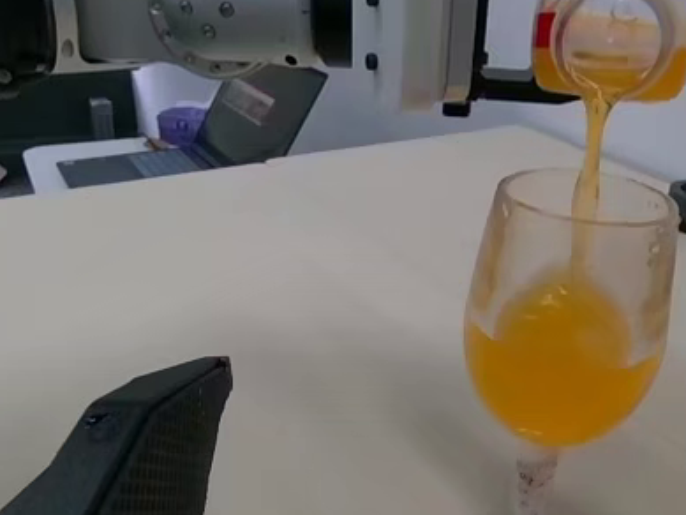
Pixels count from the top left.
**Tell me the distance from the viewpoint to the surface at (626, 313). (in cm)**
22.3cm.

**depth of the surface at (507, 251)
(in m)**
0.230m.

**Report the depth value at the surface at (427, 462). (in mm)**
356mm.

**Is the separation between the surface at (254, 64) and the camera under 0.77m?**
Yes.

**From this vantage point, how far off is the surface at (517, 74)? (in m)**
0.277m.

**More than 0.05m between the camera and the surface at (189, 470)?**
Yes.

